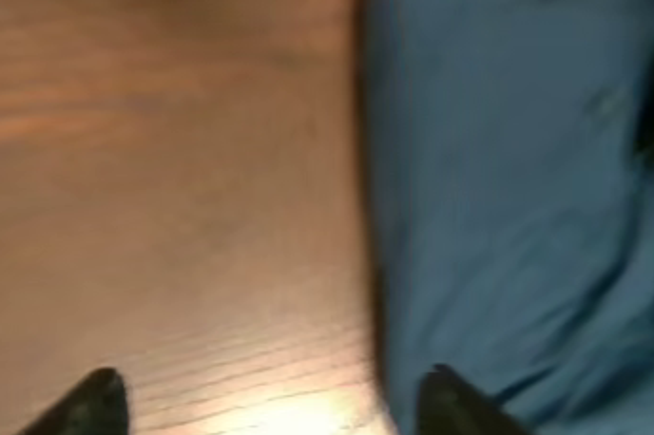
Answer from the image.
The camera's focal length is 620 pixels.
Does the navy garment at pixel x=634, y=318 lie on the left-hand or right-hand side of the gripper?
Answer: right
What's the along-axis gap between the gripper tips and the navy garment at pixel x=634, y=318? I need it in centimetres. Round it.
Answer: 21 cm
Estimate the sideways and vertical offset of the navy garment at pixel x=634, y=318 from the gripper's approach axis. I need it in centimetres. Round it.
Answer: 21 cm to the right, then 15 cm down
